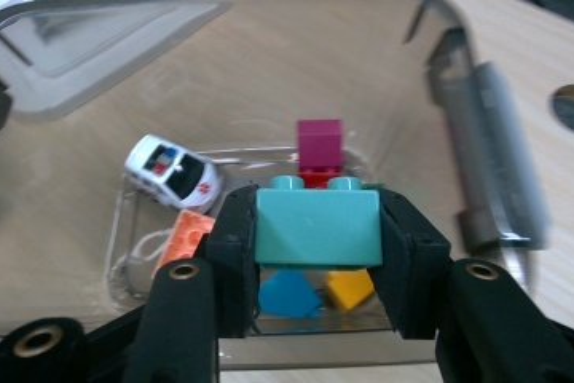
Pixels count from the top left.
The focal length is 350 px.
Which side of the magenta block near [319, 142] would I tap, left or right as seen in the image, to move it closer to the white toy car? Right.
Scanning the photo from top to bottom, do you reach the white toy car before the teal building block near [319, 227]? Yes.
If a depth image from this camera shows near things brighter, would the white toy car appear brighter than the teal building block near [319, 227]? No.
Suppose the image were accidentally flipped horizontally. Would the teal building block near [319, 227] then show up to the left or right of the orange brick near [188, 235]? Left.
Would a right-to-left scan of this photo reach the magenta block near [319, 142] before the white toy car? Yes.
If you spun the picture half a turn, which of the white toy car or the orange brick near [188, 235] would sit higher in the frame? The orange brick.
